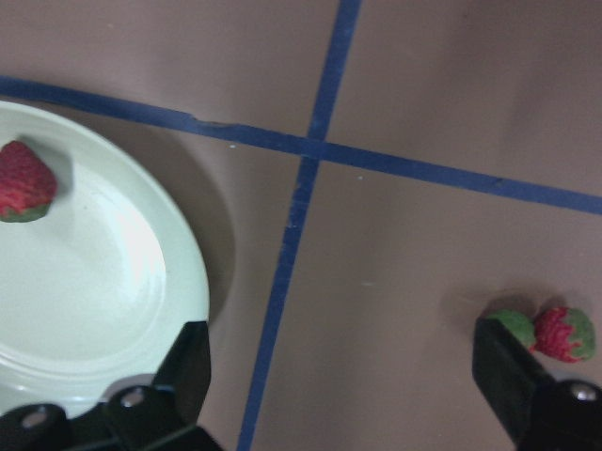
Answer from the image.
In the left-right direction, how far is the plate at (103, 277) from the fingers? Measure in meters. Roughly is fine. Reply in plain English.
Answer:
Centering the tool tip on the plate calls for a sideways translation of 0.13 m left.
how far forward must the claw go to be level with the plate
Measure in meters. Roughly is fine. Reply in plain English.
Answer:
Projected onto the approach axis, the distance from the fingertips to the plate comes to 0.09 m.
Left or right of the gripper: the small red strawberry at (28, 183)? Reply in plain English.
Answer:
Relative to the gripper, the small red strawberry at (28, 183) is on the left.
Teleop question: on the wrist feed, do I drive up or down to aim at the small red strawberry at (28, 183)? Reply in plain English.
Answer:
To aim directly at the small red strawberry at (28, 183), the end effector must shift, in its own camera frame, up.
